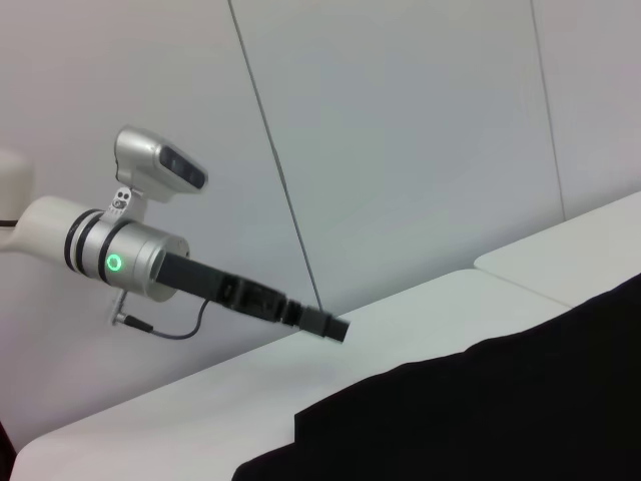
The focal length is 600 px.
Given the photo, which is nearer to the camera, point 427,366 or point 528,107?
point 427,366

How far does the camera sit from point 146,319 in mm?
756

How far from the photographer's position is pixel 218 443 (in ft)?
1.943

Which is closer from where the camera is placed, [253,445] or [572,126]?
[253,445]

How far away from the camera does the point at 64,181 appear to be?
0.686 metres

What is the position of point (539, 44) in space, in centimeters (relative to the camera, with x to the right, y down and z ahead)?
(28.7, -26.6, 82.5)

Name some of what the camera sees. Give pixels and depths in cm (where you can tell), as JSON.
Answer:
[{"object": "thin cable", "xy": [174, 337]}, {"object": "round green light", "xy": [115, 264], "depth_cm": 49.3}]

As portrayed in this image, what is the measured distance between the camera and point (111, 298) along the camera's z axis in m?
0.735

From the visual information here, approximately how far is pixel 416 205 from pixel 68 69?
45.9 cm

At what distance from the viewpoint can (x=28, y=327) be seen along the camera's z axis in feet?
2.340

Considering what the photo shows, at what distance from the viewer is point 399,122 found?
2.613 ft

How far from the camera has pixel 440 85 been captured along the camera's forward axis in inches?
31.48

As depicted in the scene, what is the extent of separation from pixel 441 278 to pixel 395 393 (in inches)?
11.23

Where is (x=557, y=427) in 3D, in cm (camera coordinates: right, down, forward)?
(17.5, 14.0, 46.3)

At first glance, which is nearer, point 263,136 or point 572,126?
point 263,136

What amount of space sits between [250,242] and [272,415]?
0.243 metres

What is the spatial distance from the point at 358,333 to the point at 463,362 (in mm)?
171

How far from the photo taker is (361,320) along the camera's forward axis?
769 mm
